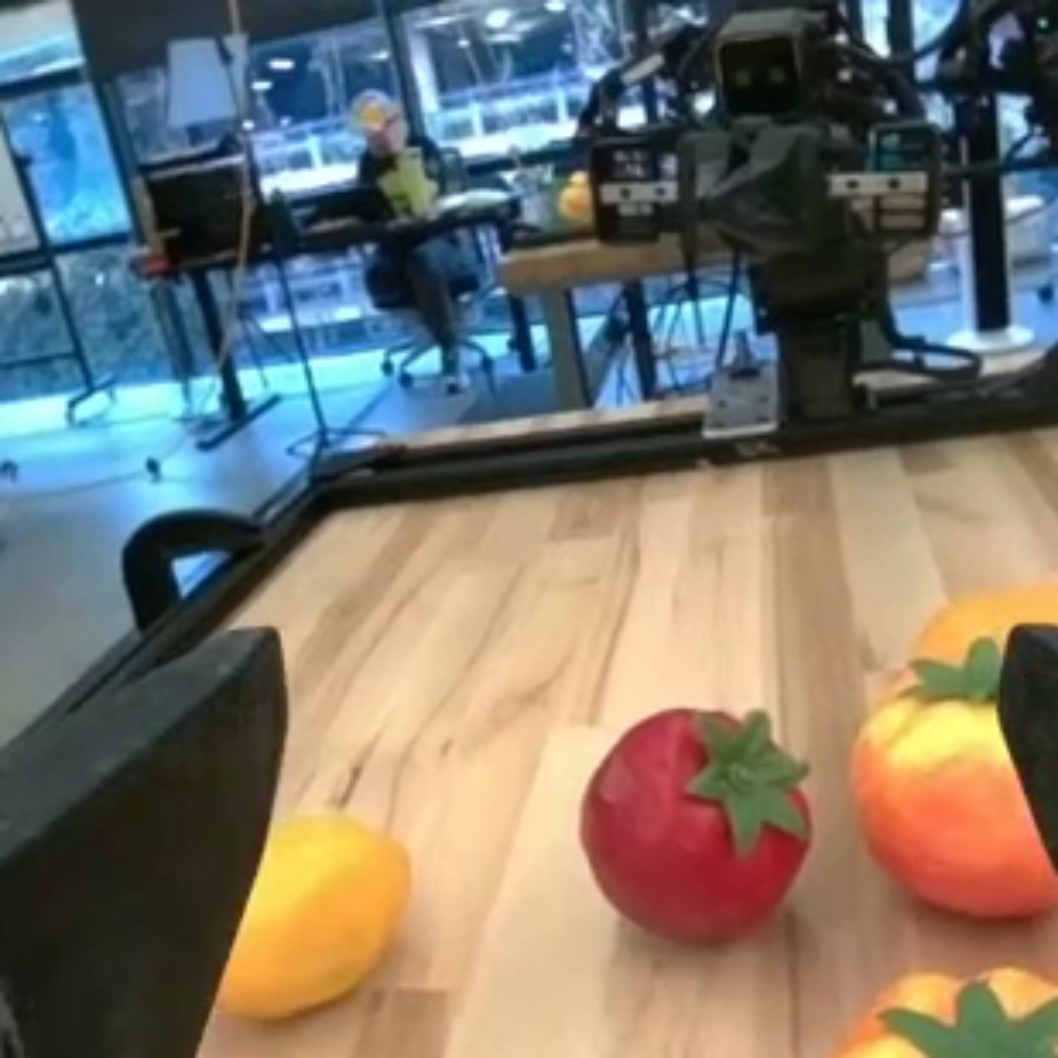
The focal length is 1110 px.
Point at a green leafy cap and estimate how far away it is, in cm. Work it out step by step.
Location: (748, 775)
Edges: (748, 717), (748, 854)
Apparent span = 854 - 717 = 137 px
True span ≈ 4.1 cm
Distance = focal length × true span / apparent span = 1110 × 4.1 / 137 = 33.2 cm
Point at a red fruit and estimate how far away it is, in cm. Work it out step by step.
Location: (693, 826)
Edges: (695, 713), (695, 943)
Apparent span = 943 - 713 = 230 px
True span ≈ 6.5 cm
Distance = focal length × true span / apparent span = 1110 × 6.5 / 230 = 31.4 cm
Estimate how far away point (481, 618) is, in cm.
59.3
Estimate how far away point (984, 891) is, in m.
0.30
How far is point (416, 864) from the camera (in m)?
0.40
